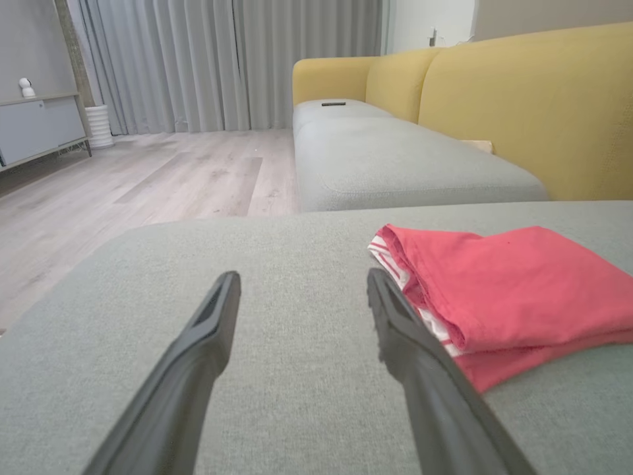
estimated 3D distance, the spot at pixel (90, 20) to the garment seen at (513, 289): 443 cm
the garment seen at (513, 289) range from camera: 27 cm
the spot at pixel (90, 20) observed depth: 317 cm
